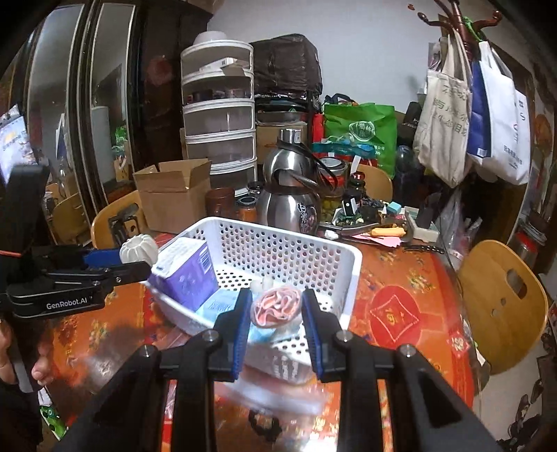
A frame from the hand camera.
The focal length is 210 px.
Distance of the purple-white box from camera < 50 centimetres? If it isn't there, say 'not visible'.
Yes

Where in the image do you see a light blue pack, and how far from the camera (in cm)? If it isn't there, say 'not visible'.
(219, 304), 31.3 centimetres

